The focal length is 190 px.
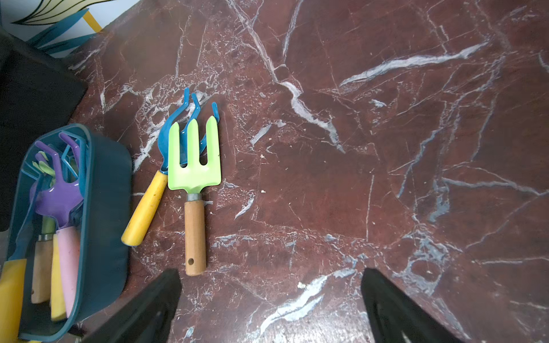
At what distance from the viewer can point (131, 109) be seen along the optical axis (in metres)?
0.333

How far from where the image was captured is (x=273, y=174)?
0.230 metres

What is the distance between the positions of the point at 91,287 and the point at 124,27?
1.398 ft

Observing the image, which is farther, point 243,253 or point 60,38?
point 60,38

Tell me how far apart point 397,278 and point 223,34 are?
35.7 centimetres

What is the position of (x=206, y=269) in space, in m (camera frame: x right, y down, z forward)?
(-0.078, 0.116, 0.239)

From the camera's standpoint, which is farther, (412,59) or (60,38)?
(60,38)

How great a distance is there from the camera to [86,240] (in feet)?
0.734

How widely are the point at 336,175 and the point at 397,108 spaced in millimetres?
88

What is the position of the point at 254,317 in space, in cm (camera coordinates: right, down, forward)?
(-1.6, 15.2, 21.1)

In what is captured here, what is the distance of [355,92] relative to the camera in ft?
0.703

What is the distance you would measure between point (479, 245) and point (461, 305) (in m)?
0.048

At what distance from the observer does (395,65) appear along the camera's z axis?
0.205 m

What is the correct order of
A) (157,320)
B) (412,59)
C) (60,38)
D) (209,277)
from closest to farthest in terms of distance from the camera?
(157,320)
(412,59)
(209,277)
(60,38)

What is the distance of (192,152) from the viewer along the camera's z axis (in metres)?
0.259

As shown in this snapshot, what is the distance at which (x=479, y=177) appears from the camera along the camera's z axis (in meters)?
0.168

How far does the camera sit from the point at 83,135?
0.265 meters

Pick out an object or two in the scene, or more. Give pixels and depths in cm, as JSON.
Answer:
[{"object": "green fork", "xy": [194, 166], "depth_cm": 25.5}, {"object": "spare rake", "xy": [148, 205], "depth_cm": 26.1}]
